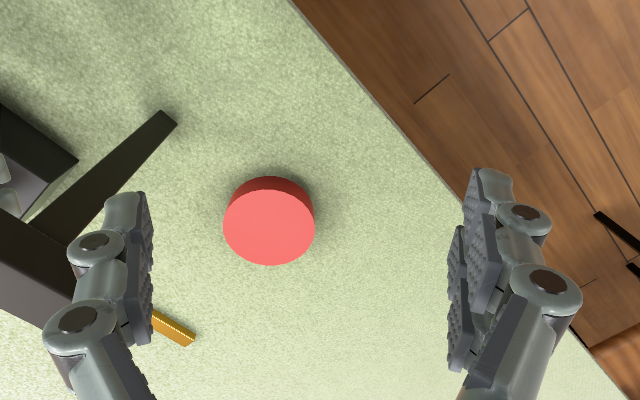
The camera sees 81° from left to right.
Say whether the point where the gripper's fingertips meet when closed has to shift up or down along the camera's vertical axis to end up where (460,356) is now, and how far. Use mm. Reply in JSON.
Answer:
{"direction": "down", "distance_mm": 41}

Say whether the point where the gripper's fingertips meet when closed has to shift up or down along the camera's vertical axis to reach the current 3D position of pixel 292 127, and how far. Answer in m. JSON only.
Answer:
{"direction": "up", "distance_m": 0.080}

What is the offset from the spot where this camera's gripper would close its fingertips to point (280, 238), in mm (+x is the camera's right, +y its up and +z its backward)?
(-39, -37, -270)

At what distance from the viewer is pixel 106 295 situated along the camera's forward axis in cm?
9.5

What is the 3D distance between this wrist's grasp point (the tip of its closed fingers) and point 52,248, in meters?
0.138

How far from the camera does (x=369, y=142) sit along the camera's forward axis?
397 millimetres

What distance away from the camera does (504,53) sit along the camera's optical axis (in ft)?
3.849

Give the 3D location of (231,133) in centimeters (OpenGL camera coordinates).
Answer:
(-9.1, 6.9, -38.7)

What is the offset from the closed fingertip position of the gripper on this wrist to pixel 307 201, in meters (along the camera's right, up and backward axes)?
(-0.009, 0.004, -0.265)

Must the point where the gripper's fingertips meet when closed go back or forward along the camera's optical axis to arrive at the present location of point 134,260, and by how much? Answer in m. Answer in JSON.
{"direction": "back", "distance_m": 0.040}

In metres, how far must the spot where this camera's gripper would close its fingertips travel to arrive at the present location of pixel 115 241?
0.066

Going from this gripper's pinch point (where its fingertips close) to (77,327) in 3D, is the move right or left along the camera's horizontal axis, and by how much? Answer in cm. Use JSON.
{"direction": "left", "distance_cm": 5.0}

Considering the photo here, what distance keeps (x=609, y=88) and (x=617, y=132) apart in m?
0.177

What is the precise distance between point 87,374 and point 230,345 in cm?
50.3

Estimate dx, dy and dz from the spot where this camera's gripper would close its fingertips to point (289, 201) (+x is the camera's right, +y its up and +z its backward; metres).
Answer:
(-0.027, 0.004, -0.247)

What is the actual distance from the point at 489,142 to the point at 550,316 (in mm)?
1373

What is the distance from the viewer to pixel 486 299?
9.8cm

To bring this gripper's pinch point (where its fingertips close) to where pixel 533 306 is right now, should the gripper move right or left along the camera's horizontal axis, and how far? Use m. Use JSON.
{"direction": "right", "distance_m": 0.050}

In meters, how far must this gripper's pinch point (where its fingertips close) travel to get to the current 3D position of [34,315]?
0.150

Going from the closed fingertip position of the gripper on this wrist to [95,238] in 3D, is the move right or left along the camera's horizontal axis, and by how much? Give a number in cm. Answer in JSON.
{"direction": "left", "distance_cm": 6.2}
